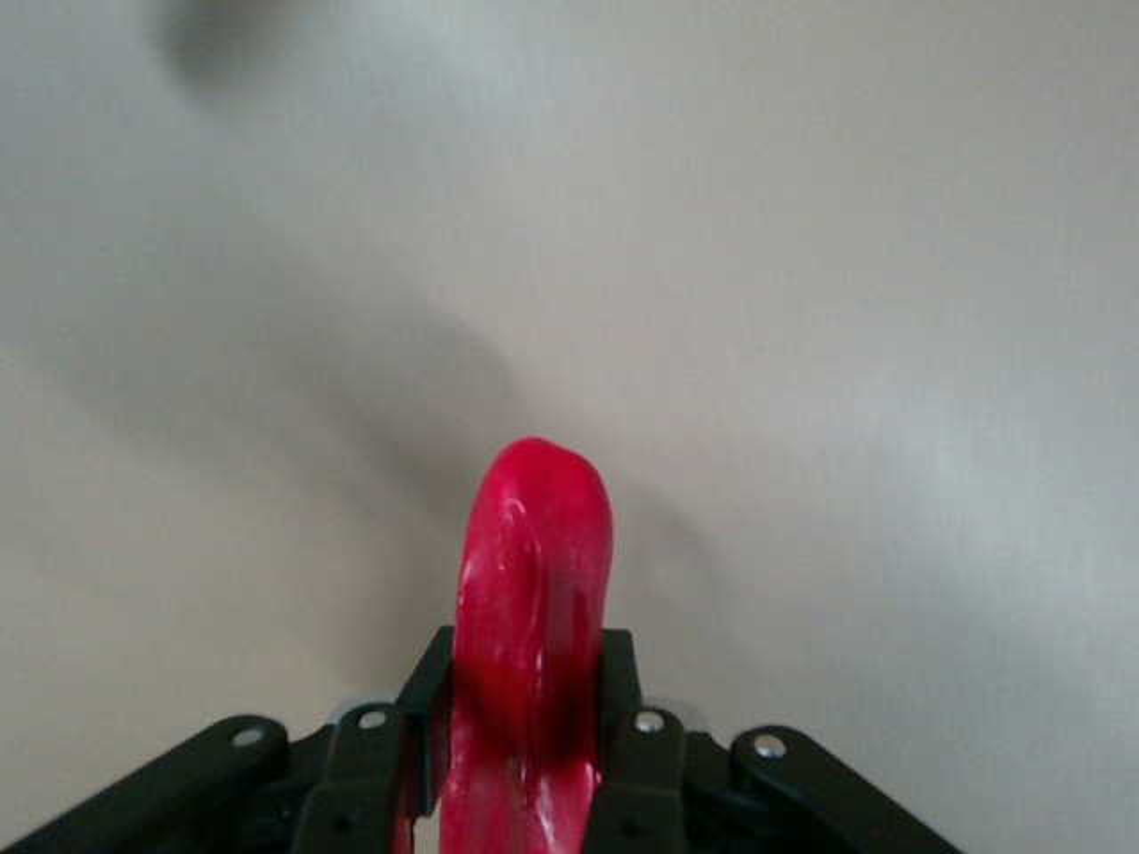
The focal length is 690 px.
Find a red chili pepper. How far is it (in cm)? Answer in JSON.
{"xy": [524, 778], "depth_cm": 12.8}
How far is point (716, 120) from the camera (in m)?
0.195
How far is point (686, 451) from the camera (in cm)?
21.4
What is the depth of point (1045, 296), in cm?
19.6
